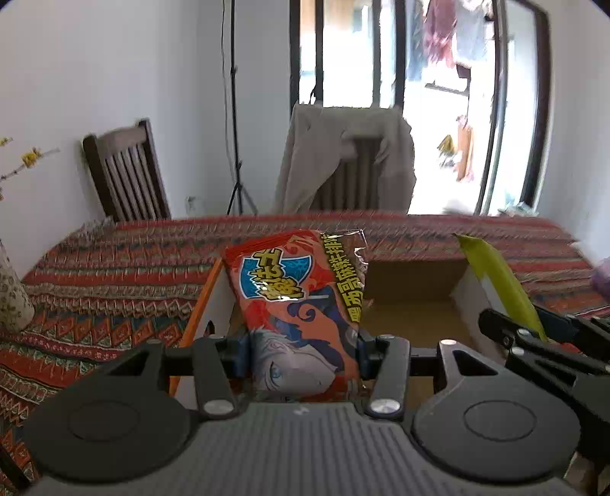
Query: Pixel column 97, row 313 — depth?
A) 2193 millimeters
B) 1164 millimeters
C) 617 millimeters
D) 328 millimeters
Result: D
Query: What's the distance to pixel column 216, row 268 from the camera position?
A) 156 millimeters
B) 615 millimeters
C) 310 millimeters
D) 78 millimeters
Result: C
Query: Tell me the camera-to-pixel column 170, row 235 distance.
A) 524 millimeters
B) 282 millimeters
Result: A
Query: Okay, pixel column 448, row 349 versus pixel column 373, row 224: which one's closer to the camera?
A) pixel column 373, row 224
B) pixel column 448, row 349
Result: B
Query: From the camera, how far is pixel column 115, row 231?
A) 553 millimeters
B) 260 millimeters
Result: A
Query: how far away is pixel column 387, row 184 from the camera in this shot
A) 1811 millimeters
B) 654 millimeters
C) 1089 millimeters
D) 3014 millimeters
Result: C
